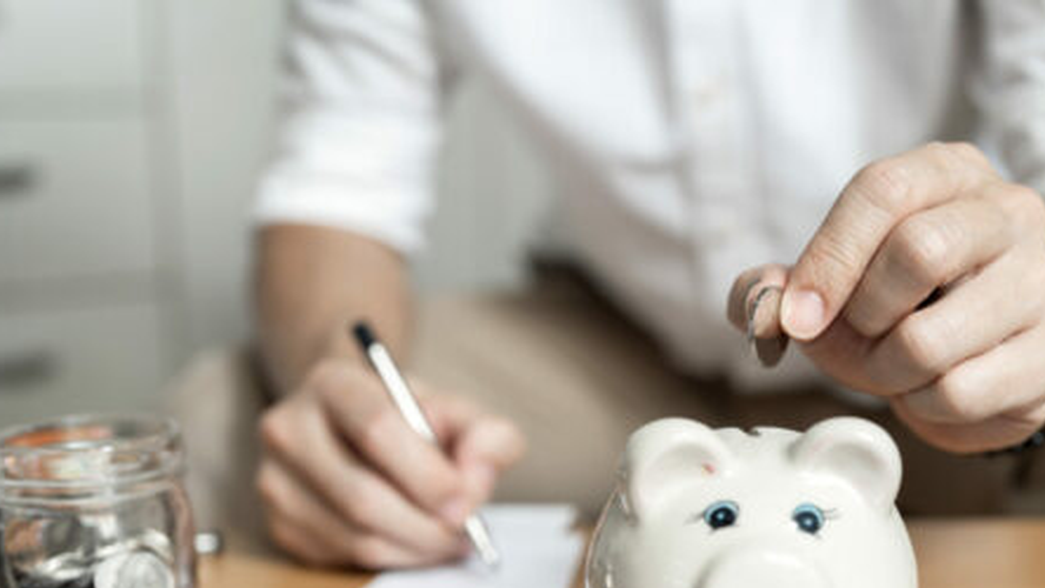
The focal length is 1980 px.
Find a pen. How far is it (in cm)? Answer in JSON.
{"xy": [417, 426], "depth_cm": 81.8}
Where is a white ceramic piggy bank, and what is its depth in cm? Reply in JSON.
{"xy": [754, 579], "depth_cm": 56.4}
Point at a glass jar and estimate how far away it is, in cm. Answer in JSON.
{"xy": [92, 535], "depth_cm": 69.8}
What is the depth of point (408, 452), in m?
0.794
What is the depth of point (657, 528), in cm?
57.9
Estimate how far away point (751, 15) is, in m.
0.988
